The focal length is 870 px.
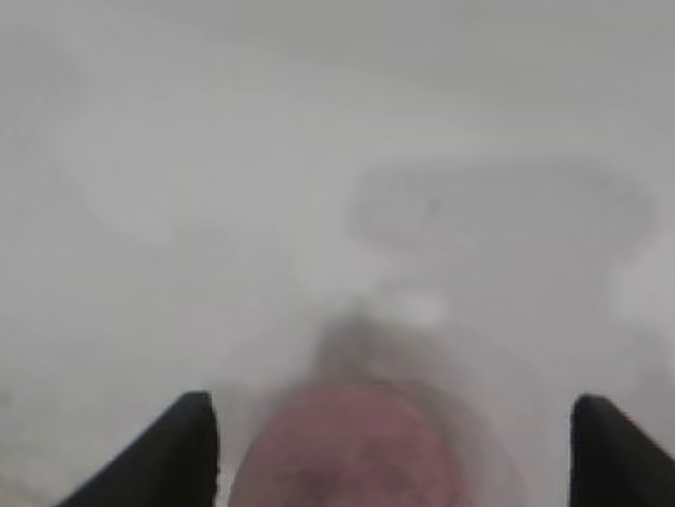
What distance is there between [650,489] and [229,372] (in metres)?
0.168

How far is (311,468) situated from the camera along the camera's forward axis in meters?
0.209

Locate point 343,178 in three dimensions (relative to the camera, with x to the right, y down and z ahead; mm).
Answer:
(2, -21, 245)

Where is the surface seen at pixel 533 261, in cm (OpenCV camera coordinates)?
(5.3, 0.2, 23.3)

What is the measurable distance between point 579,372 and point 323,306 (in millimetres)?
72

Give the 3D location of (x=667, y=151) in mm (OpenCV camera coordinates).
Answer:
(88, -27, 228)

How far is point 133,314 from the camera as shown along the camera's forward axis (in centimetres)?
25.5

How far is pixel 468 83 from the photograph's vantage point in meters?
0.239

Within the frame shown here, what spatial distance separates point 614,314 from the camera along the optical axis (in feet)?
0.749

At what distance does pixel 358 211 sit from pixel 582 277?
0.064 m

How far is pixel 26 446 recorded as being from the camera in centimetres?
26.0

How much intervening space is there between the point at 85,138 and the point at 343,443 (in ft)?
0.393

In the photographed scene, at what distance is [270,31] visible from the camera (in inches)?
9.88

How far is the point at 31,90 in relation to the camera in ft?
0.868

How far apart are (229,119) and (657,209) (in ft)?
0.400

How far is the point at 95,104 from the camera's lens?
260 mm

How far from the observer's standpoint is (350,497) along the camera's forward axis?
20.4 cm

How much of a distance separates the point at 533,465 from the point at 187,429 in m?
0.146
